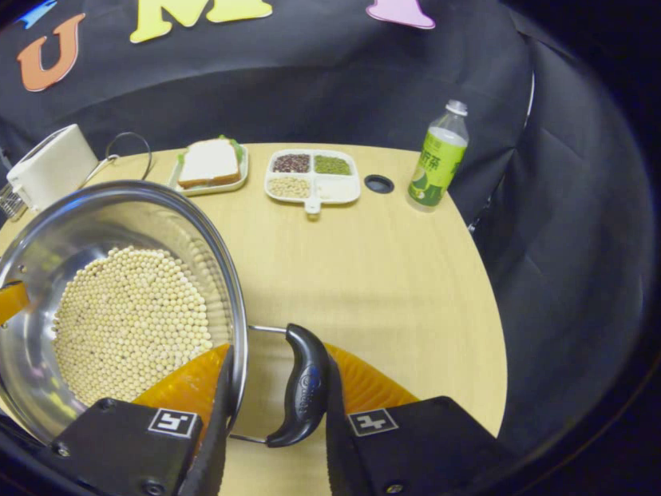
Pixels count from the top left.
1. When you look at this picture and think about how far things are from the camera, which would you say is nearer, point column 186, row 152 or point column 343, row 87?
point column 186, row 152
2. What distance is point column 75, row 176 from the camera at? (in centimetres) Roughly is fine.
36
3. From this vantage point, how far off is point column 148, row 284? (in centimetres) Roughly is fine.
19
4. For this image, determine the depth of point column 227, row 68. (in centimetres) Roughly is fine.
43
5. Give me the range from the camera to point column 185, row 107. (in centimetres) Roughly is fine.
49
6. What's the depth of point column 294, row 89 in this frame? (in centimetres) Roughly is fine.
52
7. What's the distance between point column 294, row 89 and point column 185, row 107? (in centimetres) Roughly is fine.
29
